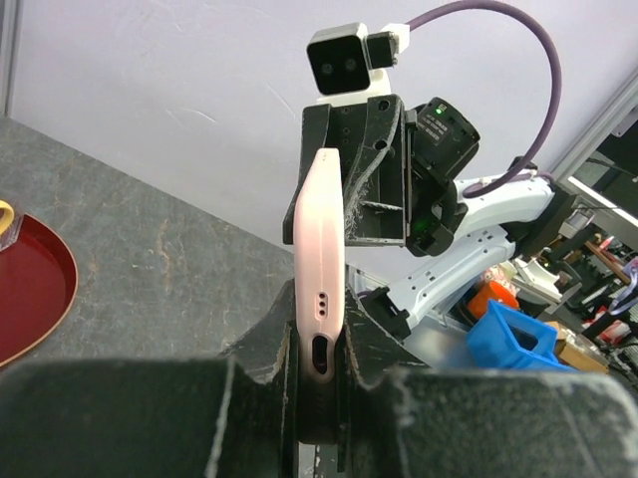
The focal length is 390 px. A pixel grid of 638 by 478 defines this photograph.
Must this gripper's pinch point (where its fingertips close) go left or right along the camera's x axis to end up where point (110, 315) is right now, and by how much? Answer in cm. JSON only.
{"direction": "left", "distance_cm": 27.6}

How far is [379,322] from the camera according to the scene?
1.799ft

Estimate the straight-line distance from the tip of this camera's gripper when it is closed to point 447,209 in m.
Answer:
0.28

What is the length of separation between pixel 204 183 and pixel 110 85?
0.25m

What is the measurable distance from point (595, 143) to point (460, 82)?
0.964 ft

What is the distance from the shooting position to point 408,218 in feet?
0.88

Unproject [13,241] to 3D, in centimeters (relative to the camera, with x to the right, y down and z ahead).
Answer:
(-40.9, 0.2, 50.8)

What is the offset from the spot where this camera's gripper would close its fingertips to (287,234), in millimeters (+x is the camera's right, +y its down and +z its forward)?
(-18, -22, 59)

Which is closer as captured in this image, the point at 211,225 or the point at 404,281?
the point at 404,281

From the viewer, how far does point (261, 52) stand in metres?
0.69

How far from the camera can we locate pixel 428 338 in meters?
0.83

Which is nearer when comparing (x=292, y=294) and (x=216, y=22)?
(x=292, y=294)

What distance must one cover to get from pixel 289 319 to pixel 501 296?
0.94 metres

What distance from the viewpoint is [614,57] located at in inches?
26.72

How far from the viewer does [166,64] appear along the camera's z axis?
2.314 ft

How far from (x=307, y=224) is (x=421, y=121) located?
0.27 meters

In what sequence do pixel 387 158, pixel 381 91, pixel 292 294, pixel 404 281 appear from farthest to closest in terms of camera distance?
pixel 404 281, pixel 381 91, pixel 387 158, pixel 292 294

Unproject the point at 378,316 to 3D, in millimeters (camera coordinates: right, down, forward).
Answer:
(76, 107, 553)

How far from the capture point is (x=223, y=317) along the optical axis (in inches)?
23.46

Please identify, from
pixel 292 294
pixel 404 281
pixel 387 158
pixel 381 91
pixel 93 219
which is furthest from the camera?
pixel 93 219

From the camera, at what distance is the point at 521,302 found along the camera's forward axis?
4.885 feet

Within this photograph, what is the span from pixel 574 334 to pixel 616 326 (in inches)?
32.93

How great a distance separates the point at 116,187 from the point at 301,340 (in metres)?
0.73

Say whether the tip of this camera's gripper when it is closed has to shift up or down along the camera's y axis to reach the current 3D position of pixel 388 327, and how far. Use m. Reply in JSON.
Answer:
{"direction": "down", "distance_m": 0.102}

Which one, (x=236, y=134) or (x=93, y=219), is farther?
(x=236, y=134)

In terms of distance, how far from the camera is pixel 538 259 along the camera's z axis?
4.712 ft

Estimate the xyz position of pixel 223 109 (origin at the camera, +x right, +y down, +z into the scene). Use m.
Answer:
(-0.192, -0.249, 0.739)
